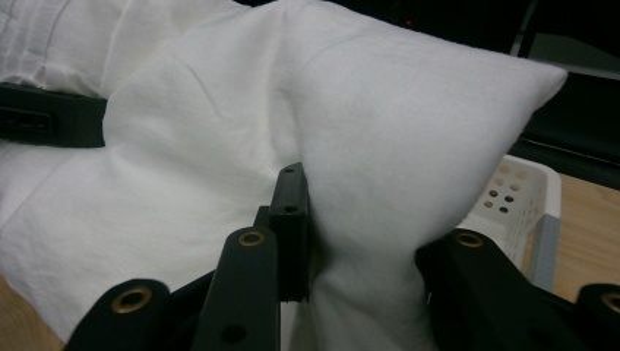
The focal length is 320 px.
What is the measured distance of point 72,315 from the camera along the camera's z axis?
12.1 cm

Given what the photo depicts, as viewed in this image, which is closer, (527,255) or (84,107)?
(84,107)

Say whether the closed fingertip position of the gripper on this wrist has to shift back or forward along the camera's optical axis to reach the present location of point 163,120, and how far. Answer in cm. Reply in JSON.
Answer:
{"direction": "forward", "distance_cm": 2.2}

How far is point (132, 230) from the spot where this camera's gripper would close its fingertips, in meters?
0.073

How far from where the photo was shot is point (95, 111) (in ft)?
0.458

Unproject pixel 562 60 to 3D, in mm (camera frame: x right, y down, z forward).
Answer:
(1202, -544, 1500)

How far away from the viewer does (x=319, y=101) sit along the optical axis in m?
0.086

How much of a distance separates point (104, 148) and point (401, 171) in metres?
0.131

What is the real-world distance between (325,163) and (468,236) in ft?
0.124

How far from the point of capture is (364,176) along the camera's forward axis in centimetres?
7.4

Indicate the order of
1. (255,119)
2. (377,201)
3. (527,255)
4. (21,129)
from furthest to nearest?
(527,255)
(21,129)
(255,119)
(377,201)

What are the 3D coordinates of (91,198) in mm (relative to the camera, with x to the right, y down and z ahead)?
(-86, 9, 125)

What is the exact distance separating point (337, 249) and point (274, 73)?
0.060 meters

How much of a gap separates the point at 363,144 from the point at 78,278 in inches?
4.77

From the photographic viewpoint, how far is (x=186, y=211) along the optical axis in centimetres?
11.2

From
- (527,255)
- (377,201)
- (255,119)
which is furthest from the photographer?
(527,255)

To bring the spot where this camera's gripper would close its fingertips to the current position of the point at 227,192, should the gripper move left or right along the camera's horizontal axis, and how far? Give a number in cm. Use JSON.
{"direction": "left", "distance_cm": 3.8}

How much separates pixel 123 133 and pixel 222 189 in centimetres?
5.8

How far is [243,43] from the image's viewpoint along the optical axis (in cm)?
11.0

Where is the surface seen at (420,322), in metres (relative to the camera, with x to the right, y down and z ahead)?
(0.026, 0.034, 0.073)

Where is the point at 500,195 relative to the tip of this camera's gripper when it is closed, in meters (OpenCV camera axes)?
(0.185, 0.014, 0.208)

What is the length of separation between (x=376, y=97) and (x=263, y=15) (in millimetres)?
60

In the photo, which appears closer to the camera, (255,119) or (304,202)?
(304,202)

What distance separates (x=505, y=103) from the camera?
6.4cm

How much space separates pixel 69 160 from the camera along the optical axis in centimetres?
13.3

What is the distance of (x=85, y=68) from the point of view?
141 millimetres

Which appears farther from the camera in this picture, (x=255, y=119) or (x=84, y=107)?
(x=84, y=107)
